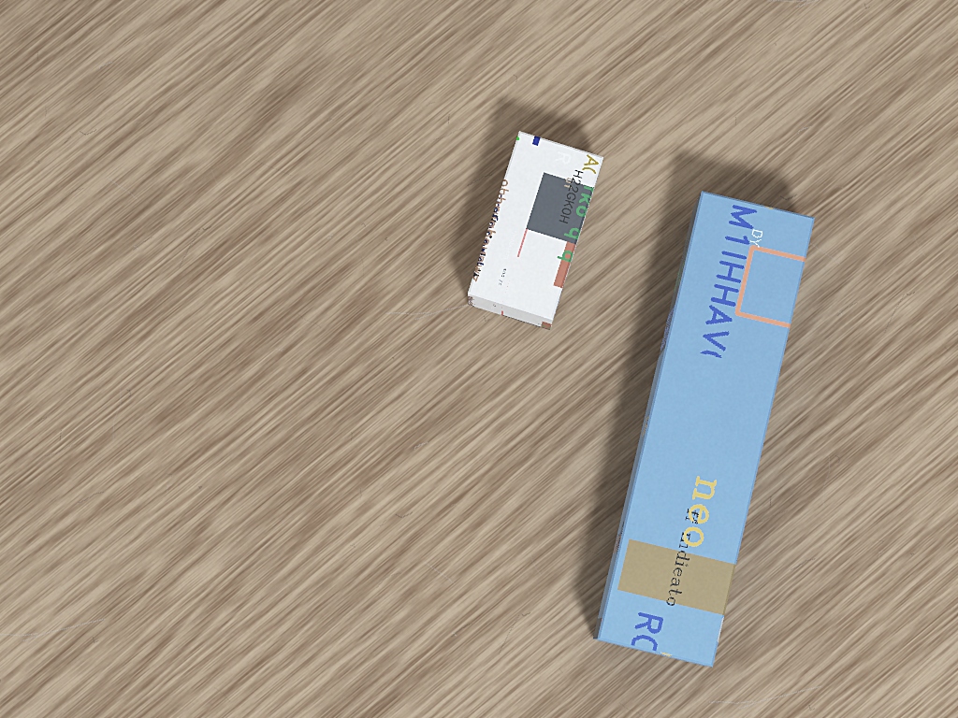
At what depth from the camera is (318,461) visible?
0.991 meters

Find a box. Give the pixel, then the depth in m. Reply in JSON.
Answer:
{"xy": [703, 429], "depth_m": 0.954}

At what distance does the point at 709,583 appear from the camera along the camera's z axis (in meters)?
0.948

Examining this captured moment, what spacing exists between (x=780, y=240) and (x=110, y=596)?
292 millimetres

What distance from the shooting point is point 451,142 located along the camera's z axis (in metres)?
1.005

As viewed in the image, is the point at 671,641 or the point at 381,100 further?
the point at 381,100

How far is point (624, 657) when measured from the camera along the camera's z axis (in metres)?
0.983

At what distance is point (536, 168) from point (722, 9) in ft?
0.356

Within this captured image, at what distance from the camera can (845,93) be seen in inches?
39.66

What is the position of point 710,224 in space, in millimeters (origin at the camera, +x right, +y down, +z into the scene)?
(88, -51, 962)

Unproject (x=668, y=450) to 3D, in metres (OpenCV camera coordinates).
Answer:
(0.071, 0.034, 0.953)

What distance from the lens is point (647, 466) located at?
95.2 centimetres

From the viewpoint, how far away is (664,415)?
3.131ft

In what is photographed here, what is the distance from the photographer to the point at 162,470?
99.1 cm

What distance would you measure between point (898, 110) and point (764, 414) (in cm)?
14.3

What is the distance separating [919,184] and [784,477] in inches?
5.04
